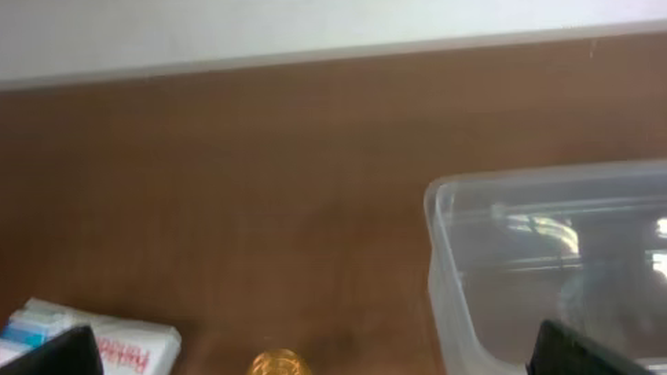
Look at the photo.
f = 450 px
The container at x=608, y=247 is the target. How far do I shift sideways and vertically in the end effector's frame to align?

Right: 0.228 m and down: 0.124 m

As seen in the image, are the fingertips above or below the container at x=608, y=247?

Below

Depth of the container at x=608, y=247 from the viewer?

Approximately 0.351 m

